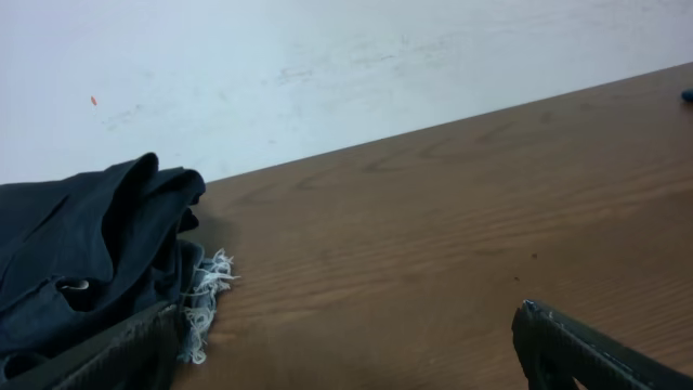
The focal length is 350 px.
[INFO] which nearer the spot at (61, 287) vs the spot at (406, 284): The spot at (61, 287).
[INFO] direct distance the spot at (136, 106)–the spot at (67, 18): 12.7 cm.
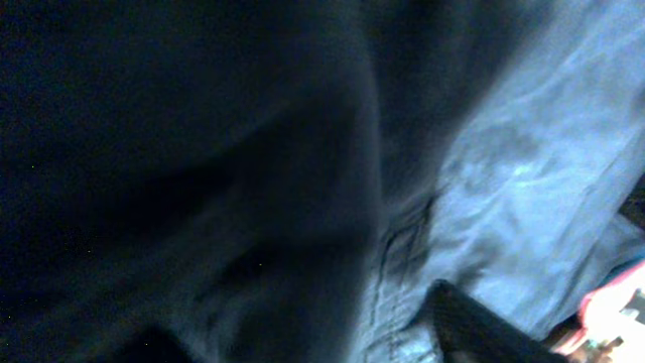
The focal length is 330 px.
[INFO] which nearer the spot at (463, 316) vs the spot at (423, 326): The spot at (463, 316).
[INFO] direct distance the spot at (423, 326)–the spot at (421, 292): 4.0 cm.
